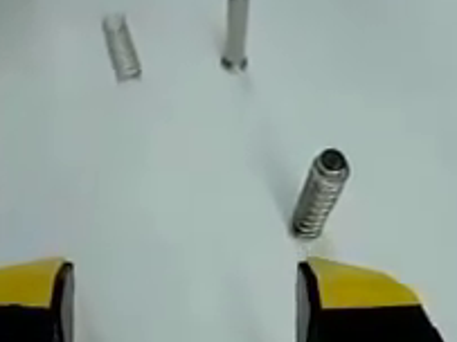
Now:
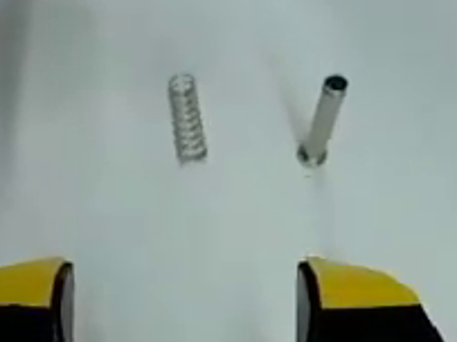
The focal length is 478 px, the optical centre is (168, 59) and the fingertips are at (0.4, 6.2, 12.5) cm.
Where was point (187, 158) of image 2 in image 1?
[125, 78]
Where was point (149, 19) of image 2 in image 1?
out of view
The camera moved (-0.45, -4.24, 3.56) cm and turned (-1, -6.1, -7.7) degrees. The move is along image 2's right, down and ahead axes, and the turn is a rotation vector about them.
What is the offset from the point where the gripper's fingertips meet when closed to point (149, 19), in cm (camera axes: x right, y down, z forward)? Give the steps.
Same point in image 1: out of view, so can't triangulate
Depth by eye ≈ 33.4 cm
Right of the camera = (x - centre x) · depth / focal length = (149 - 168) · 33.4 / 478 = -1.3 cm
Down from the camera = (y - centre y) · depth / focal length = (19 - 59) · 33.4 / 478 = -2.8 cm
From the fingertips = (right, down, depth) - fingertips = (-1.3, -2.8, 33.4) - (0.4, 6.2, 12.5) = (-1.7, -9.0, 20.9) cm
Would the fingertips close on that exact spot? no
